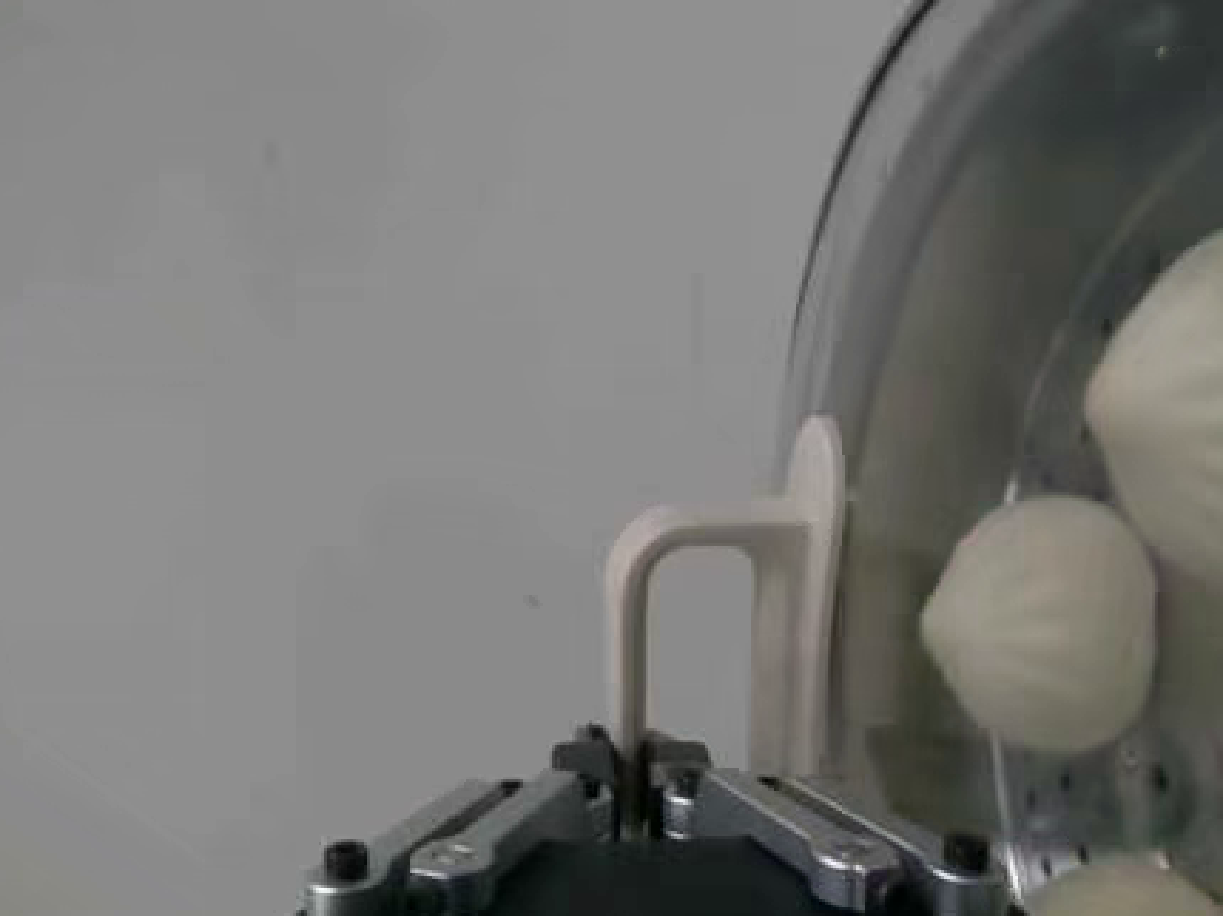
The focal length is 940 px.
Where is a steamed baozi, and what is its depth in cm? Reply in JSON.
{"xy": [1039, 613], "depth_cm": 24.8}
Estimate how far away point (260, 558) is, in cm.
50.1
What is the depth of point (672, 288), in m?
0.472
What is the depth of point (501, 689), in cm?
52.2
